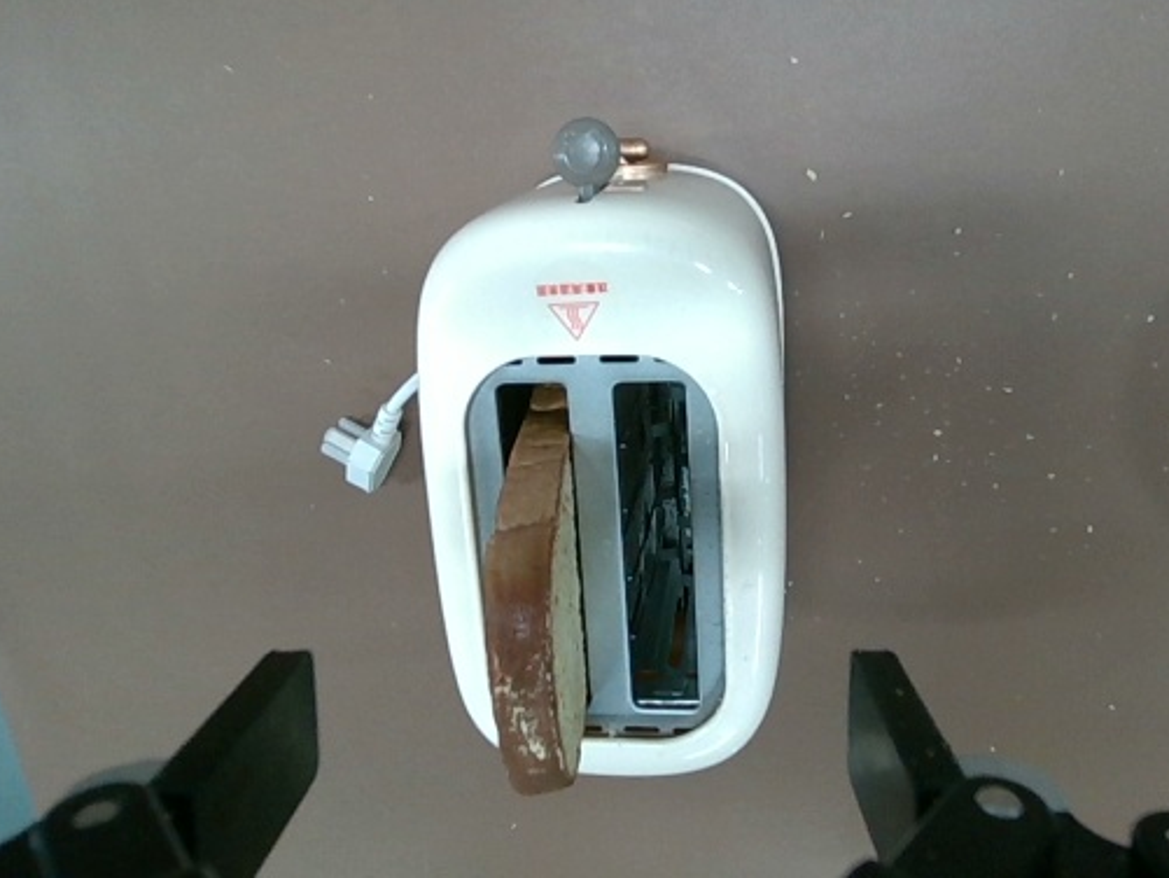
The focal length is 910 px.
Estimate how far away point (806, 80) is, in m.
0.431
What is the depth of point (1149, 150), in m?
0.421
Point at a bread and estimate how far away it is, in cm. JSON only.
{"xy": [533, 591], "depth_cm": 26.0}
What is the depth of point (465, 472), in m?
0.320
